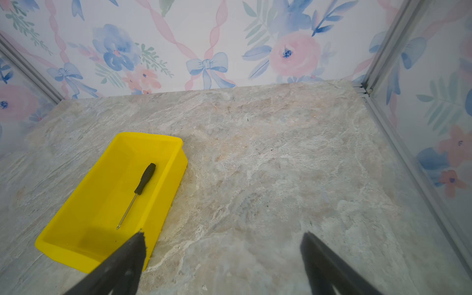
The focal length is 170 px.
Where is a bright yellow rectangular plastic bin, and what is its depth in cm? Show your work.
Pixel: (81, 237)
Opposite edges: (79, 184), (165, 219)
Span in pixels = √((165 - 79)² + (219 - 184)²) = 93 px
True span ≈ 18.2 cm
Depth = focal length · true span / span in pixels = 170 · 18.2 / 93 = 33.3 cm
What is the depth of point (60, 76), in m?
0.65
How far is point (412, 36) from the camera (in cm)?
39.0
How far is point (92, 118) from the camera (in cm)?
59.4
